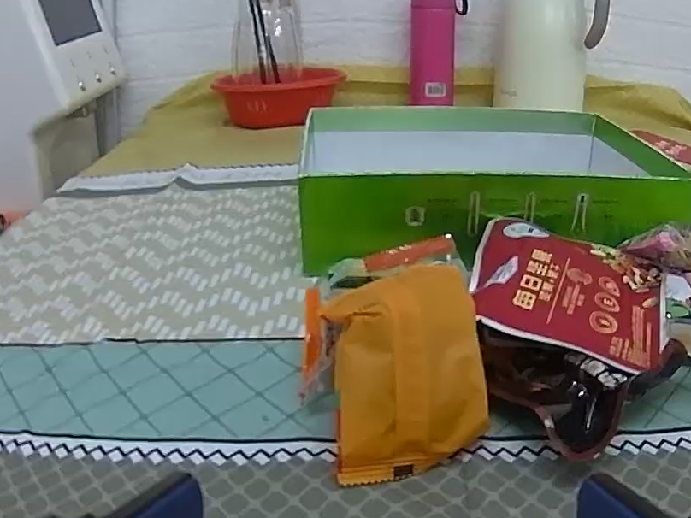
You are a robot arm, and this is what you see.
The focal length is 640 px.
The true width of the orange packet at pixel (x=410, y=377) is 2.5 in.
The dark snack bag at pixel (x=561, y=391) is at a depth of 11.2 in.
In the real scene, the dark snack bag at pixel (x=561, y=391) and the red packet at pixel (x=577, y=291) are separated by 2.3 in, point to point.
Between the red packet at pixel (x=577, y=291) and the orange packet at pixel (x=410, y=377), the one closer to the camera is the orange packet.
